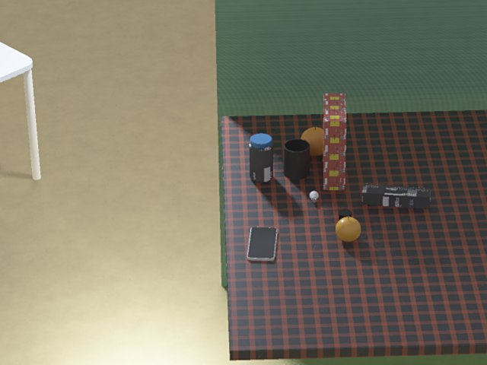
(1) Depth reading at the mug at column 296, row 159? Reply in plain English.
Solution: 15.5 ft or so.
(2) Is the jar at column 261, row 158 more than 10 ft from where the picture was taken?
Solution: yep
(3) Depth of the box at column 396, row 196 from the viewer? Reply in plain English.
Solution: Approximately 15.2 ft.
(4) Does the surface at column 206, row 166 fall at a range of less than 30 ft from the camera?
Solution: yep
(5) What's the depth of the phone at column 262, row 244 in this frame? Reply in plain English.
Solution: About 14.7 ft from the camera.
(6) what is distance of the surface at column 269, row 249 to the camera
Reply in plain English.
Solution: The surface at column 269, row 249 sits about 14.6 ft away.
